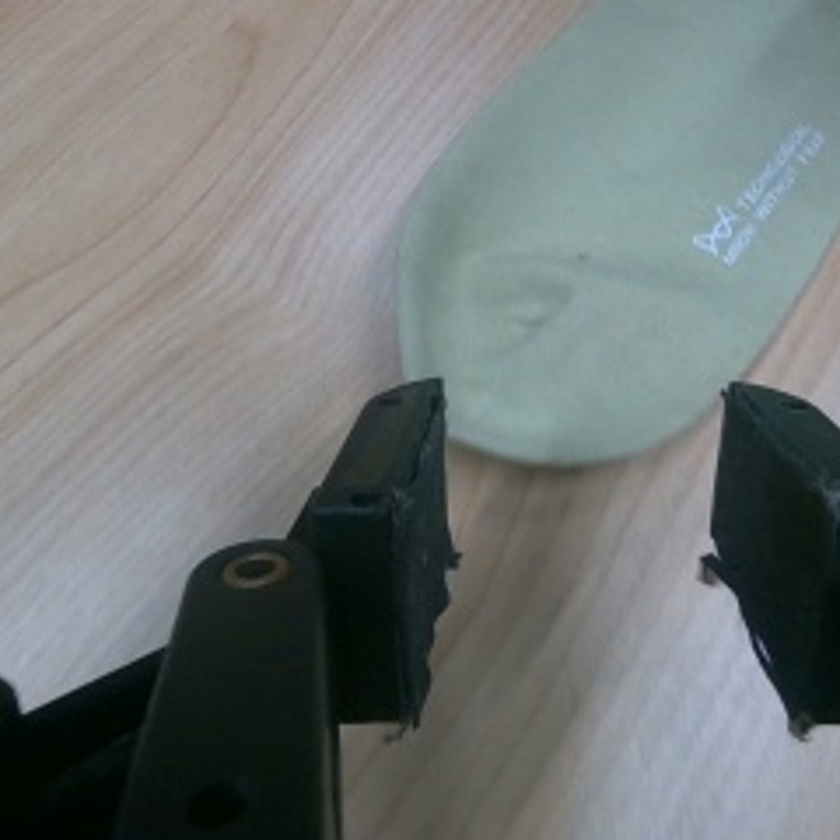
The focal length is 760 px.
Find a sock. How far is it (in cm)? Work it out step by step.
Pixel: (631, 204)
Endpoints: (541, 57), (811, 274)
Apparent size = sqrt((811 - 541)^2 + (274 - 57)^2) = 346 px
True size: about 8.0 cm
Depth = focal length * true size / apparent size = 760 * 8.0 / 346 = 17.6 cm
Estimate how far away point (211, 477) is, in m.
0.143
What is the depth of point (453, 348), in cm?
15.4
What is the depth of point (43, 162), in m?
0.160
